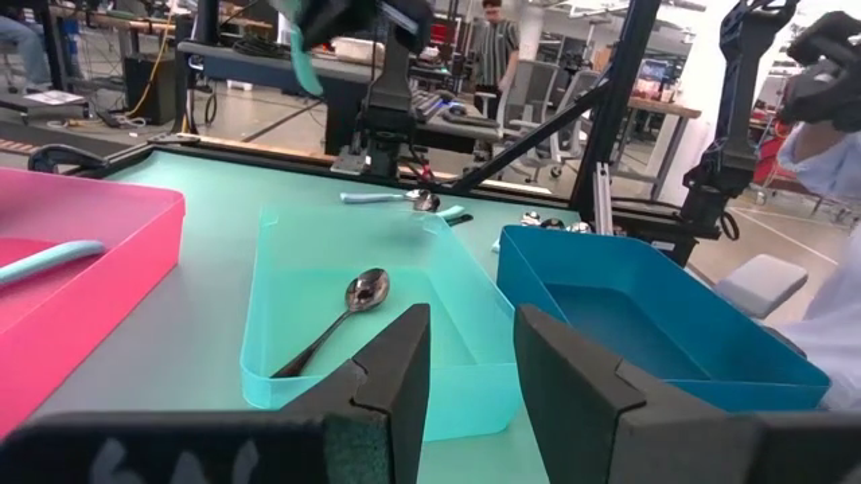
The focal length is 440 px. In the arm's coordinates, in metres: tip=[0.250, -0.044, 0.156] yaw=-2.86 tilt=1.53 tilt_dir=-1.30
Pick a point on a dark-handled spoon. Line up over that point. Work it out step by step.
Dark-handled spoon: at (367, 288)
Going straight down, the gripper lands: below the image
Offset right in the image ~ -0.047 m
Offset up in the image ~ 0.268 m
Image right, in the arm's axes = (cos(yaw), sin(yaw)) = (cos(-2.86), sin(-2.86)) = (-0.961, -0.278)
Image up, in the arm's axes = (-sin(yaw), cos(yaw)) = (0.278, -0.961)
Move = offset right * image right + offset up * image up = -0.047 * (-0.961, -0.278) + 0.268 * (0.278, -0.961) = (0.120, -0.244) m
Target = tip + move = (0.250, -0.044) + (0.120, -0.244) = (0.370, -0.288) m
Distance to move = sqrt(0.120**2 + (-0.244)**2) = 0.272 m
Lined up before the move (within 0.02 m)? 0.272 >= 0.02, so no
